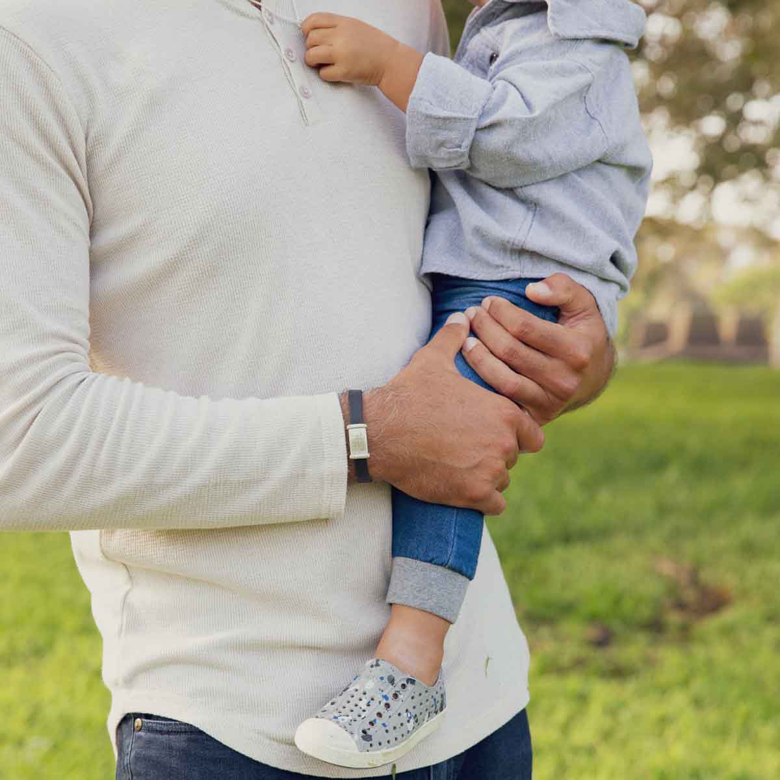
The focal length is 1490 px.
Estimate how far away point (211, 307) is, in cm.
116.3
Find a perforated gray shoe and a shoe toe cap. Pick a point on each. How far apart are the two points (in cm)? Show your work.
Perforated gray shoe: at (374, 719), depth ≈ 114.6 cm
Shoe toe cap: at (323, 737), depth ≈ 111.1 cm
Offset across the image ≈ 3.8 cm
Depth offset = 114.6 - 111.1 = 3.5 cm
Distance = sqrt(offset across the image^2 + depth offset^2) = sqrt(3.8^2 + 3.5^2) = 5.2 cm
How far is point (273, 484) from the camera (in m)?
1.123
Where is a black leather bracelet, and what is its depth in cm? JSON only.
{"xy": [358, 436], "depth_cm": 115.0}
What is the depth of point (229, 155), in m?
1.165
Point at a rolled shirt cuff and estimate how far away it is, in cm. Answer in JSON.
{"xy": [444, 114], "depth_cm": 128.0}
